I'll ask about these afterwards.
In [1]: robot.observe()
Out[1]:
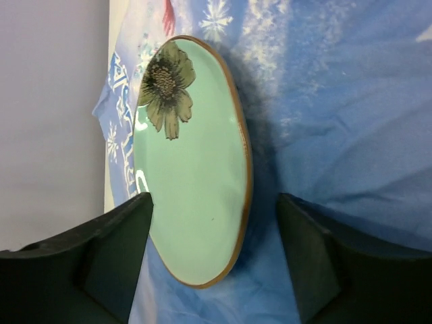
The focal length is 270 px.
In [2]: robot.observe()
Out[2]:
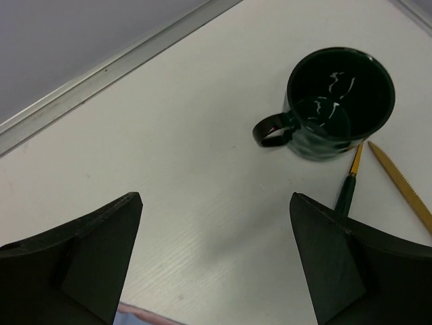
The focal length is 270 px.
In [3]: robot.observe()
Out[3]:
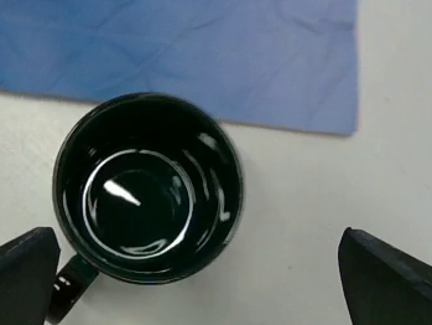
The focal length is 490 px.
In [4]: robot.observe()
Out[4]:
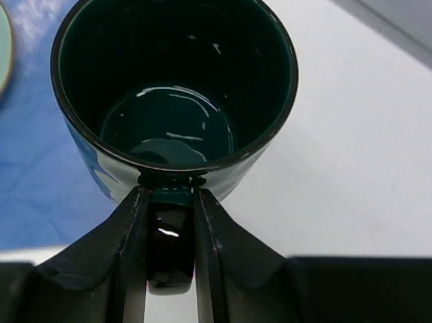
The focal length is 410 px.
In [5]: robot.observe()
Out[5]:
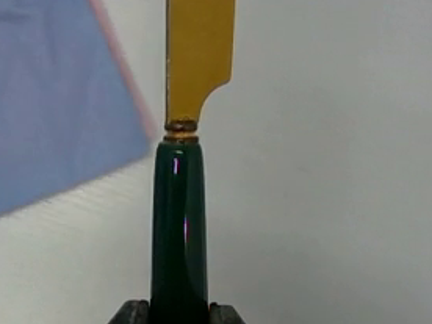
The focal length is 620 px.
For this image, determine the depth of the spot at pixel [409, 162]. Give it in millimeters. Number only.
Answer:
286
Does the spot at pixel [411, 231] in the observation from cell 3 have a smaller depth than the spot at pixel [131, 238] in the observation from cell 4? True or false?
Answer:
False.
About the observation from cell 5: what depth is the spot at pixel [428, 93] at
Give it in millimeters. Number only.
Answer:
290
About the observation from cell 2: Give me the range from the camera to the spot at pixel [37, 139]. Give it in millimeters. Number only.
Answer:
342
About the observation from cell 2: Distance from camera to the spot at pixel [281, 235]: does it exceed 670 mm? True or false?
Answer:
False.
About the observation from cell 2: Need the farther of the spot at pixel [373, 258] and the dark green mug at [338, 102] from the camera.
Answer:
dark green mug at [338, 102]
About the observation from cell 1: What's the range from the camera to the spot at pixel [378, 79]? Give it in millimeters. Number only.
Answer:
101
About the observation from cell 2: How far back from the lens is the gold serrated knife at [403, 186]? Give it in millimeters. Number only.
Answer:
277
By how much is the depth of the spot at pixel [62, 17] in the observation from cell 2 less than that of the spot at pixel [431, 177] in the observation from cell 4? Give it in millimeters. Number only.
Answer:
189
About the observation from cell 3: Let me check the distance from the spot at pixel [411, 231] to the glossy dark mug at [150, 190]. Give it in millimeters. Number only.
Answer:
182
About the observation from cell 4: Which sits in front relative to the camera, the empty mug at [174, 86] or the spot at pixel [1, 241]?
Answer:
empty mug at [174, 86]
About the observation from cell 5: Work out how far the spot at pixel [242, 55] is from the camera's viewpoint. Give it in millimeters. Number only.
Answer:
278
